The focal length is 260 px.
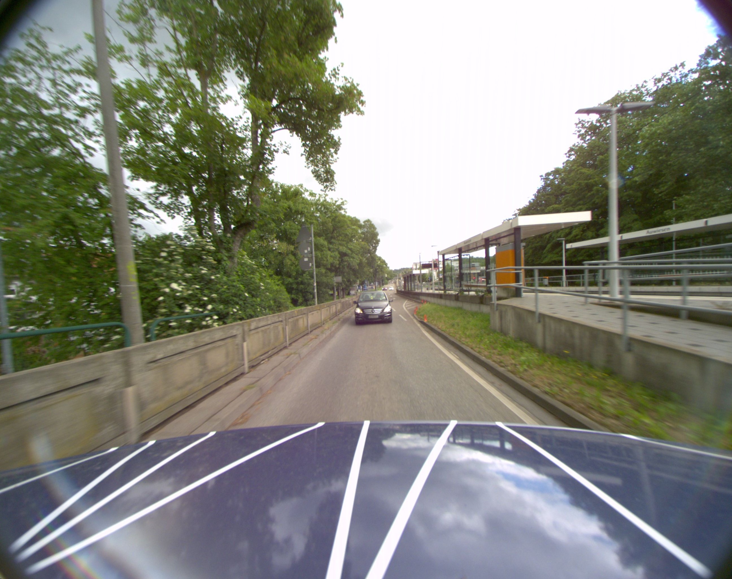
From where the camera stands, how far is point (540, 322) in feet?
16.4

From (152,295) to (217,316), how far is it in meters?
1.91

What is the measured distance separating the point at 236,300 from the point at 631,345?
31.3 ft

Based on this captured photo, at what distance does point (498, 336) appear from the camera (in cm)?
684

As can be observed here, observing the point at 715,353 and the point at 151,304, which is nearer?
the point at 715,353

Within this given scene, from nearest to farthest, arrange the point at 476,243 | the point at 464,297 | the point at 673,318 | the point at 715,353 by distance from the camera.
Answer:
the point at 715,353
the point at 673,318
the point at 476,243
the point at 464,297

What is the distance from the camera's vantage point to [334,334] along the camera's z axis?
33.6ft

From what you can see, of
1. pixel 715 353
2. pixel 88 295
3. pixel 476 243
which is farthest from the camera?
pixel 476 243

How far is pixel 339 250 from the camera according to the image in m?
29.8

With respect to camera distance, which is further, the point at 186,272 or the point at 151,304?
the point at 186,272

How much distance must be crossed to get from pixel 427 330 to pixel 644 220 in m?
33.0

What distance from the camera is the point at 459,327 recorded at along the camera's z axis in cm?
955

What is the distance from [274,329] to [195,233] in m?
5.31

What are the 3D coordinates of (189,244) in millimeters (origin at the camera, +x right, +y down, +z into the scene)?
(-6262, -1668, 9073)

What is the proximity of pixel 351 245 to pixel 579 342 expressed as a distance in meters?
29.7

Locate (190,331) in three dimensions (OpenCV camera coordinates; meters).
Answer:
(-5.27, 1.16, 7.65)

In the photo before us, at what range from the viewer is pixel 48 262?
6.59 meters

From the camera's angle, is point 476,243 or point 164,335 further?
point 476,243

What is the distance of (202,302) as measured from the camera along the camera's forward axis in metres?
7.98

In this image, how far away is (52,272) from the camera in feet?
25.6

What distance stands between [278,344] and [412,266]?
211 ft

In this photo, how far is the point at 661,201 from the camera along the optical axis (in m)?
27.6

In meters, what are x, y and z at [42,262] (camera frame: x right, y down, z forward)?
(-8.67, -0.79, 6.86)
